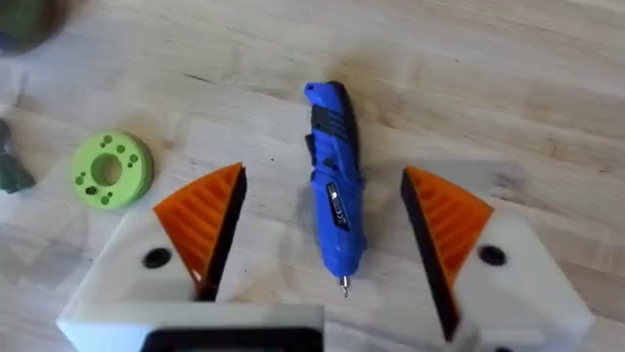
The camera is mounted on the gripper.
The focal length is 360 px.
Would you say the screwdriver @ (334, 186) lies more than 300 mm from where the camera is?
Yes.

What's the z-distance of the spot at (357, 97) from the camera (mm)?
About 404 mm from the camera.

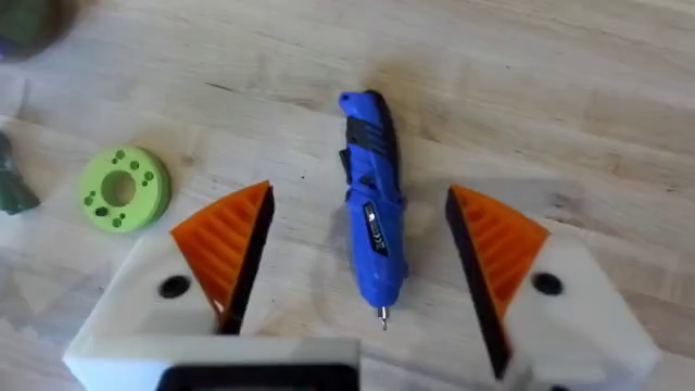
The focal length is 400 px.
Would you say the blue screwdriver @ (373, 206) lies more than 630 mm from where the camera is?
No.

What's the z-distance of the spot at (310, 79) from the camera (mm)?
About 412 mm from the camera.

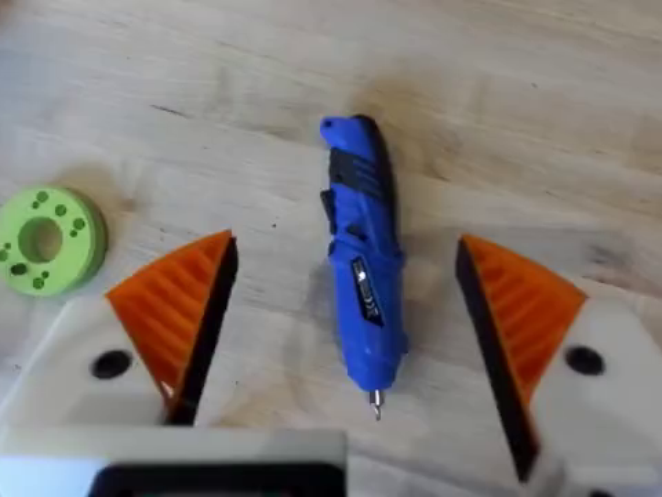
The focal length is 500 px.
Would you say the lime-green disc @ (46, 238) lies more than 600 mm from where the camera is?
No.

What's the z-distance of the spot at (386, 452) from the camera (mm)?
About 395 mm from the camera.

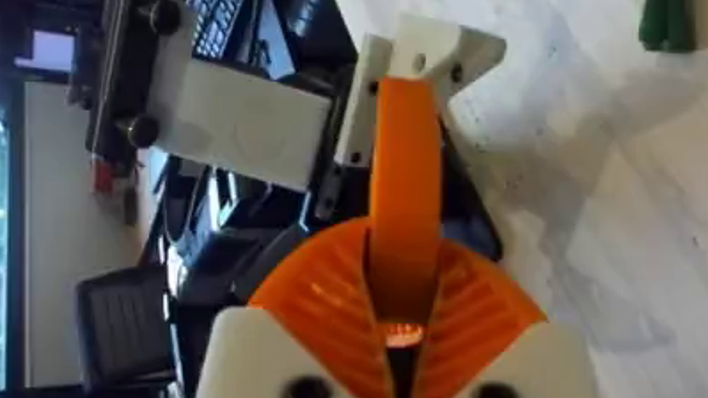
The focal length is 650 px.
Would you say the plain white holder @ (426, 55) lies more than 600 mm from where the camera is?
No.

What's the z-distance of the spot at (238, 182) from the camera (mm)?
About 498 mm from the camera.

